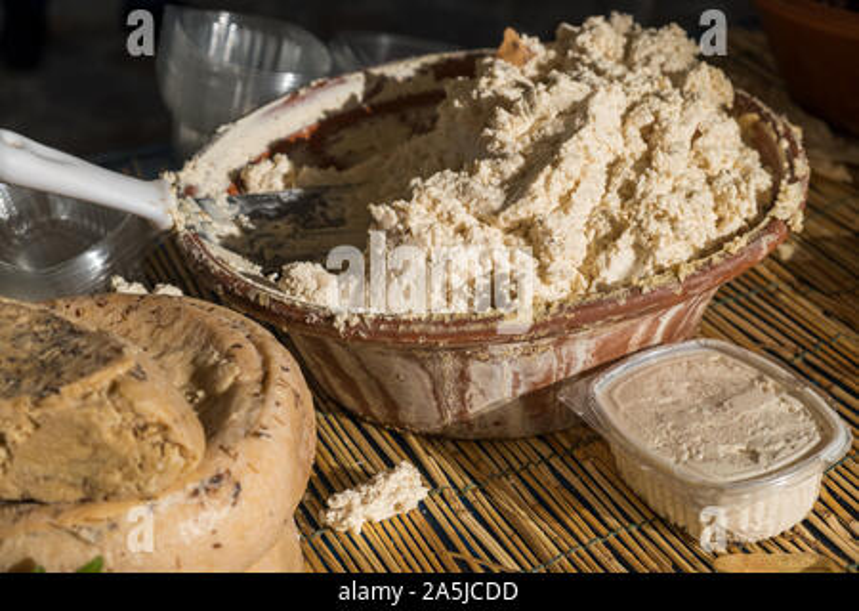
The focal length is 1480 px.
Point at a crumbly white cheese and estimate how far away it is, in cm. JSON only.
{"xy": [564, 163], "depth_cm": 63.6}
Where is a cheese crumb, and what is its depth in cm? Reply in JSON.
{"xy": [377, 499], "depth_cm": 64.2}
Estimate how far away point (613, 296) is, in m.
0.612
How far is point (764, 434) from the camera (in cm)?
61.6
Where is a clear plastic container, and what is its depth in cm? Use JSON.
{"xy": [709, 493], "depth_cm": 59.7}
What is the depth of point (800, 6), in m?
0.807
